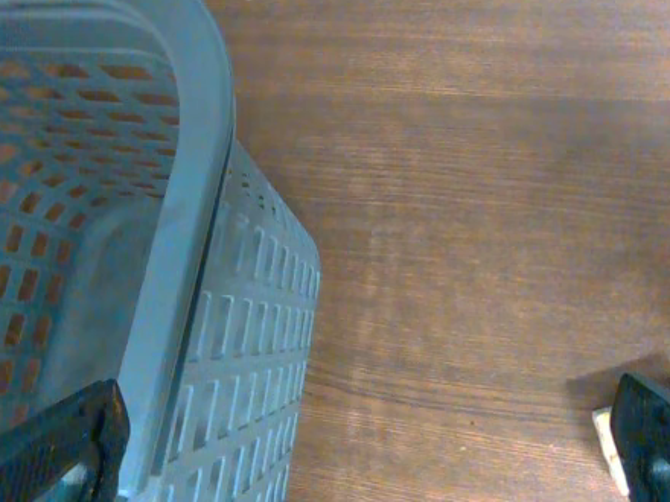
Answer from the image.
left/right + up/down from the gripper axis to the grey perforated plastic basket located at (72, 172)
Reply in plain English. It's 0.24 metres to the left and 0.06 metres down.
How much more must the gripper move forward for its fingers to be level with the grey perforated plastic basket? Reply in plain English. Around 0.29 metres forward.
